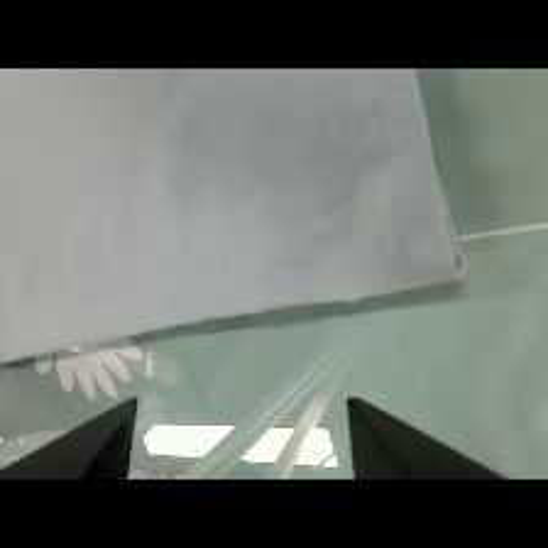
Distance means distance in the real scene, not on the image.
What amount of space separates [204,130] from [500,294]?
0.135 meters

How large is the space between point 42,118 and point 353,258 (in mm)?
176

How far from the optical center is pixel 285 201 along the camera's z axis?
23.2 centimetres

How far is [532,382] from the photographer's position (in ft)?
0.687

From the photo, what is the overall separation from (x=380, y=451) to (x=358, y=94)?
0.124m

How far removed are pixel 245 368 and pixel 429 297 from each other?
102 mm

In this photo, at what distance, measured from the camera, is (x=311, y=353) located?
255 millimetres

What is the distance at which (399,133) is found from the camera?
0.198m

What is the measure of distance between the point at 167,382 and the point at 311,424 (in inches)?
3.48

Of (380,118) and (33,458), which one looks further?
(380,118)

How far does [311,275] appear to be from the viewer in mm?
239

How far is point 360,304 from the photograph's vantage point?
0.233 meters

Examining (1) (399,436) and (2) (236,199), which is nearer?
(1) (399,436)

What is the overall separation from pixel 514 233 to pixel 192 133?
0.442ft

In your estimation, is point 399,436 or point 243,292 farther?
point 243,292

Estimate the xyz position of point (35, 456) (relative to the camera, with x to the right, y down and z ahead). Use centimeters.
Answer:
(-5.1, 3.9, 14.3)

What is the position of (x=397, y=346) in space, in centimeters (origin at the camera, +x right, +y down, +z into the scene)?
(6.6, 1.7, 23.1)

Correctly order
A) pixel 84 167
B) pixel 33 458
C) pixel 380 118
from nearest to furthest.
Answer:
pixel 33 458
pixel 380 118
pixel 84 167

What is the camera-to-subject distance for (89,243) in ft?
0.999

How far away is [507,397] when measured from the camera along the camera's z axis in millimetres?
215

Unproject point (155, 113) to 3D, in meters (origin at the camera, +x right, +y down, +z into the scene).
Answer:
(-0.037, -0.085, 0.250)

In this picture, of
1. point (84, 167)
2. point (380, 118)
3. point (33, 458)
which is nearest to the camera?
point (33, 458)

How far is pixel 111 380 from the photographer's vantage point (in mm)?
341
